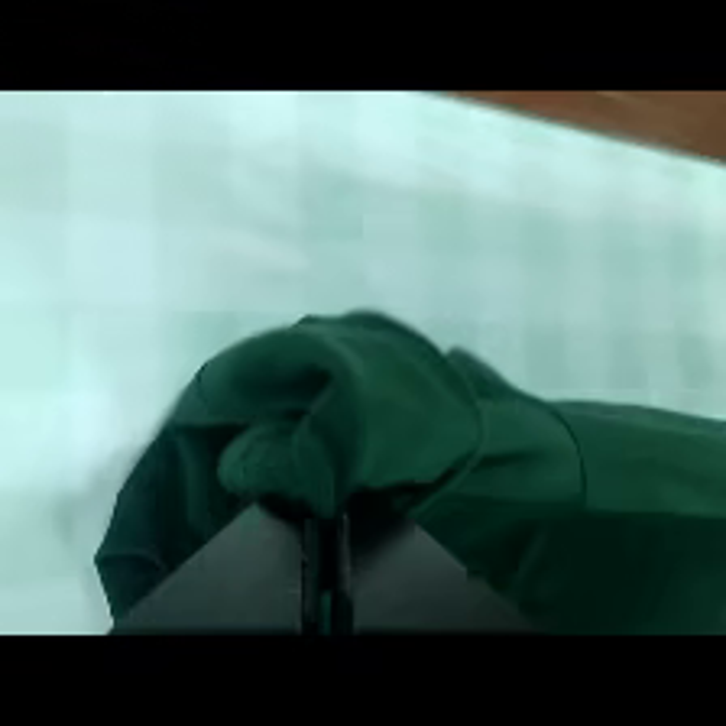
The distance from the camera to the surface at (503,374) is 48.3 cm.
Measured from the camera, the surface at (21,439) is 33.0 cm away.
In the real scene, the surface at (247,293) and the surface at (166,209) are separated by 5.7 cm, point to point.
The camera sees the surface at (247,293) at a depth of 39.5 cm.
